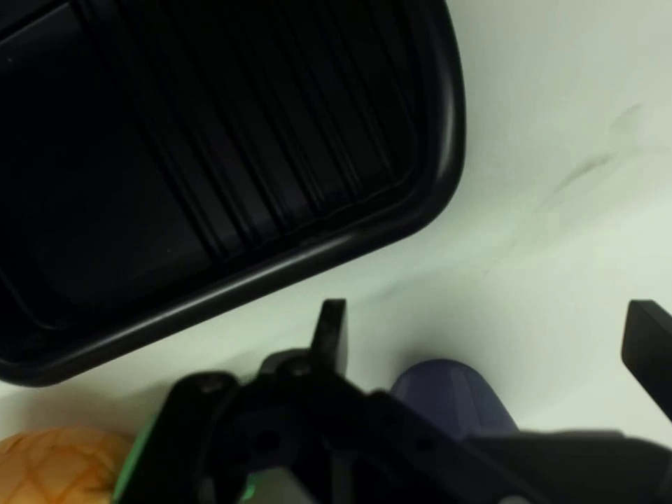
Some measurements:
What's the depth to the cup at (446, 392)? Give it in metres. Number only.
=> 0.212
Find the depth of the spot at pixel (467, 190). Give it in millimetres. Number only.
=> 213
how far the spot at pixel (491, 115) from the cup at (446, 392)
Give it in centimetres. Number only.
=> 11.5
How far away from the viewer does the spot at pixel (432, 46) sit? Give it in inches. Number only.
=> 7.2
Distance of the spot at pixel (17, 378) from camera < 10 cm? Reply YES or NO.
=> NO
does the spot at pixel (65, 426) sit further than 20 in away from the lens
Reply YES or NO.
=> NO
